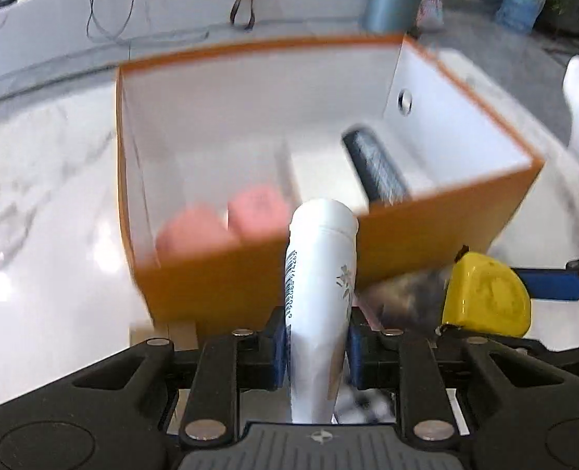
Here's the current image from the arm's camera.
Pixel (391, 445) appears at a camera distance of 5.6 cm.
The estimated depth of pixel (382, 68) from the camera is 39.1 cm.
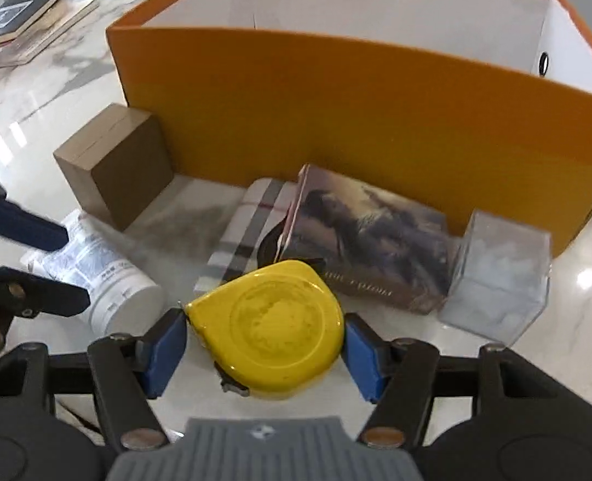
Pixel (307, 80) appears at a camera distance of 19.1 cm.
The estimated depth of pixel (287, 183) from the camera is 24.7 cm.
